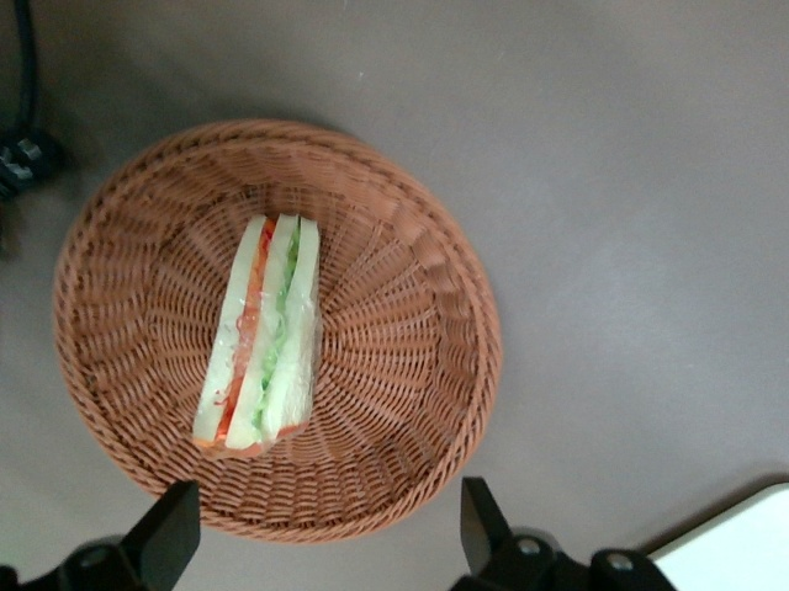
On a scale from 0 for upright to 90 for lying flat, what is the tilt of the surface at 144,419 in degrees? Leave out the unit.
28

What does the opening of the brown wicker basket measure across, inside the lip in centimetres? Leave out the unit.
27.0

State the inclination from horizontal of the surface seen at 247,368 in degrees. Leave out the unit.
48

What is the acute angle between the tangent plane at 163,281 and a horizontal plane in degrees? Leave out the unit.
2

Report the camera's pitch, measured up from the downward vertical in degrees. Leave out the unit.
16

